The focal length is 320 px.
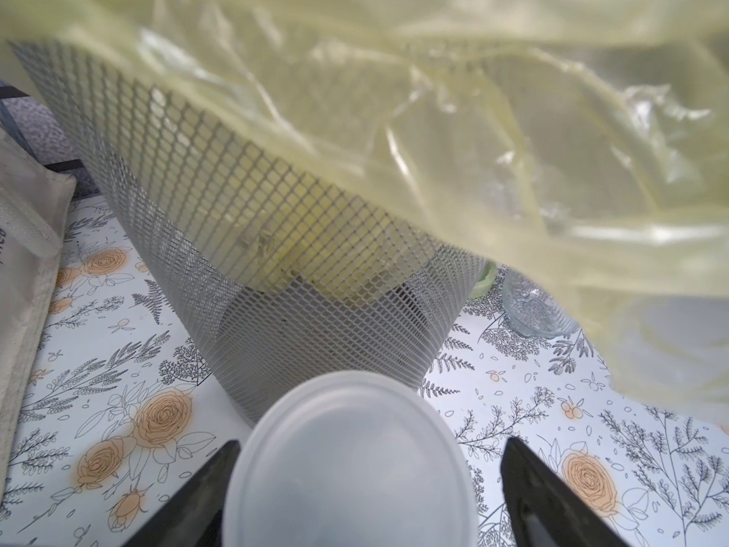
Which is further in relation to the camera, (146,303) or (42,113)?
(42,113)

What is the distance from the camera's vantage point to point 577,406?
0.931 ft

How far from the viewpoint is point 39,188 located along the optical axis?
357 mm

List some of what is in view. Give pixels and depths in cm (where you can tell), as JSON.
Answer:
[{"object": "mesh bucket", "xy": [253, 233]}, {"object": "bench", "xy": [549, 381], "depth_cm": 29.8}]

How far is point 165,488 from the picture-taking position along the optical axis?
219 mm

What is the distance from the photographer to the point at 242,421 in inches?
9.90

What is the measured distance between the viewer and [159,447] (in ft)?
0.77

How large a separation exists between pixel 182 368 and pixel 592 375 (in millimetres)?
375

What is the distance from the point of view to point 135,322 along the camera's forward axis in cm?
30.1

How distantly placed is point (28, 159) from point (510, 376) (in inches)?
22.00

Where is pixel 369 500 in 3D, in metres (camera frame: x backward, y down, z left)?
(-0.078, 0.051, -0.001)

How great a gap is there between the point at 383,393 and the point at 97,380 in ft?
0.94

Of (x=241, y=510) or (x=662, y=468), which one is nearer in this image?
(x=241, y=510)

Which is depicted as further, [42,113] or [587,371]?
[42,113]

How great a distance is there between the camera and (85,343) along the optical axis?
11.13 inches

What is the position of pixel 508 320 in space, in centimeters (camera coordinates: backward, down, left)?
(-34.2, 4.7, -15.3)

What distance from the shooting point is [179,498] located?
72 millimetres

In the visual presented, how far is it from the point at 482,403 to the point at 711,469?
7.32 inches
